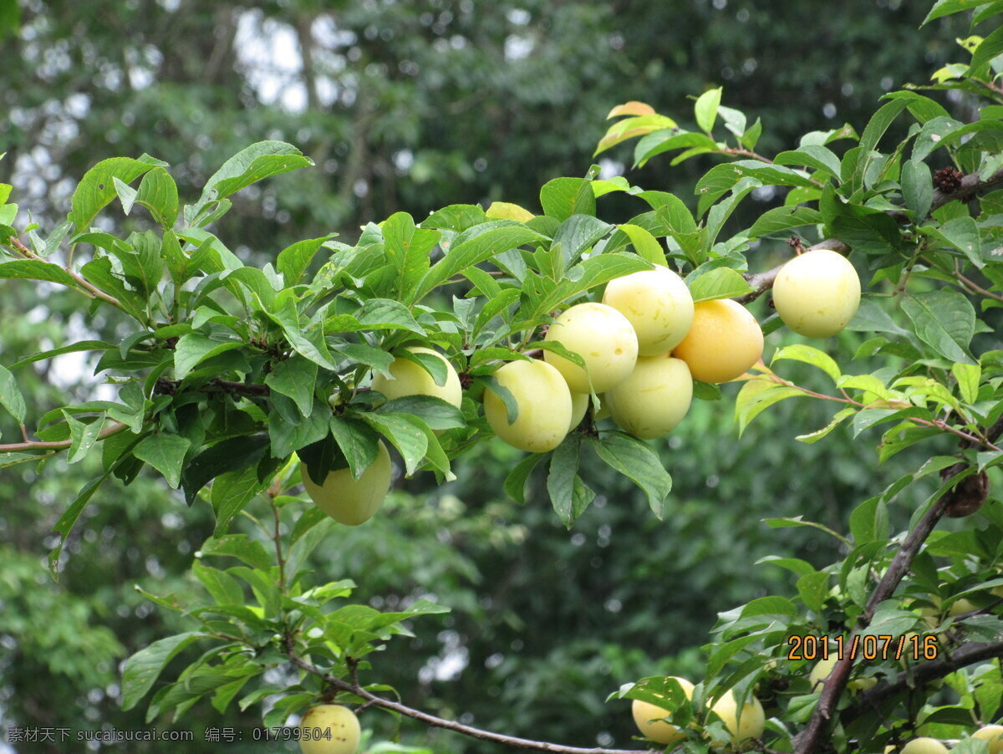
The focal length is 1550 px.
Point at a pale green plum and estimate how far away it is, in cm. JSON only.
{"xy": [653, 308], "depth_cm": 73.4}
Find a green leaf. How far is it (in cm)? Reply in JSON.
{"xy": [79, 508], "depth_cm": 68.2}
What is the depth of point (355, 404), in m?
0.70
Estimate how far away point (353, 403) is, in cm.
70.0
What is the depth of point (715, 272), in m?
0.76
